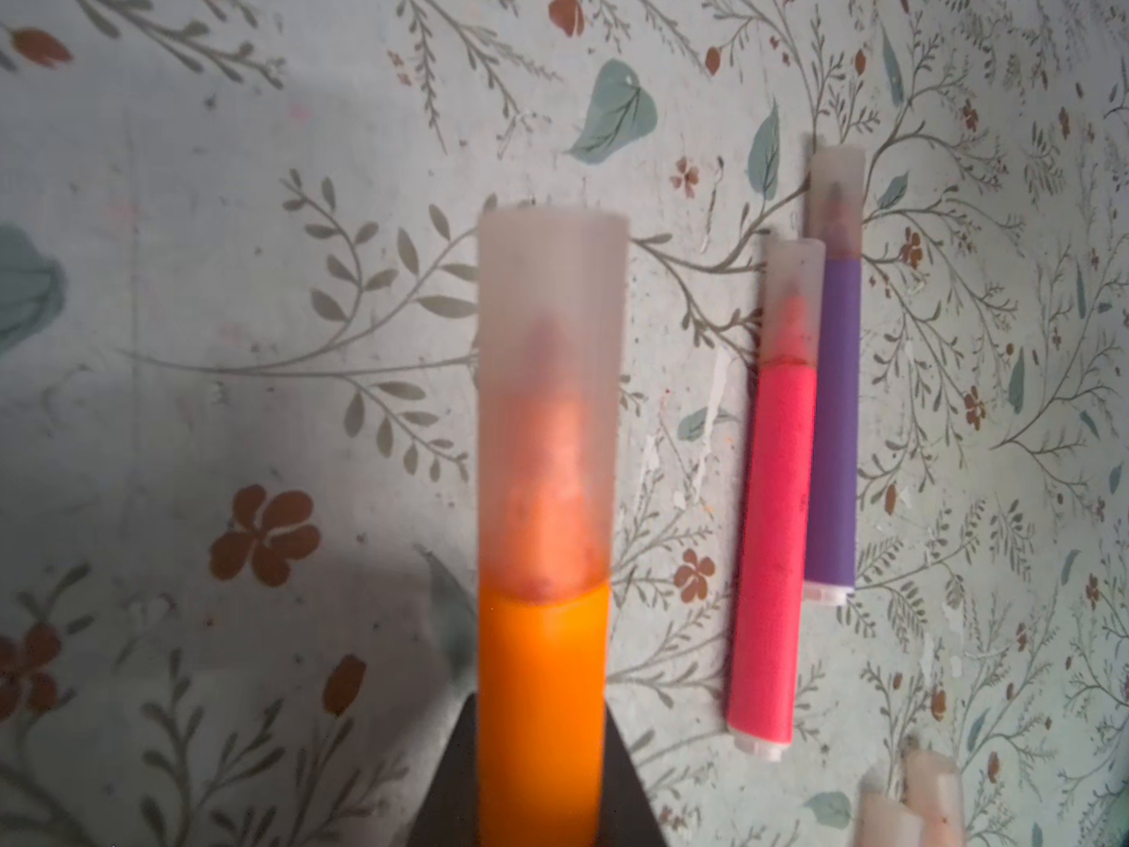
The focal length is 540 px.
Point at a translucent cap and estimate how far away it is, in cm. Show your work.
Pixel: (834, 206)
Opposite edges: (832, 259), (837, 146)
Apparent span = √((837 - 832)² + (259 - 146)²) = 113 px
Physical span ≈ 3.5 cm
Depth = focal length × physical span / apparent span = 540 × 3.5 / 113 = 16.7 cm
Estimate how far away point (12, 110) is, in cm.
7.7
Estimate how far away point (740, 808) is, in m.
0.146
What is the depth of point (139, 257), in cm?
8.4
